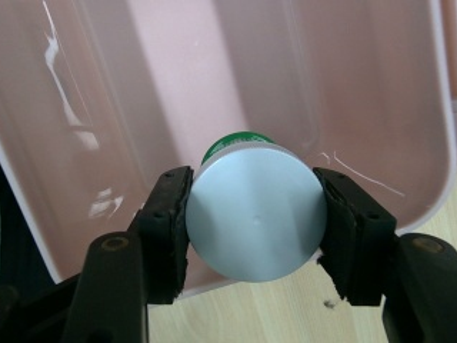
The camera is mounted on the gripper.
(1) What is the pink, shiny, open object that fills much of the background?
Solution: A plastic bin or tray
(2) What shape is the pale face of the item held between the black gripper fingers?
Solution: Round, like a circle
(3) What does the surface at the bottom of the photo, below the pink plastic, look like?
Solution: It looks like a pale, light wood-grain surface.
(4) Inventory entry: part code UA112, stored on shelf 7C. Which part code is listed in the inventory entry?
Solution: The part code listed is UA112.
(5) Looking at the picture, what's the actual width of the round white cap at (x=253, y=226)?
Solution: About 3.9 centimetres.
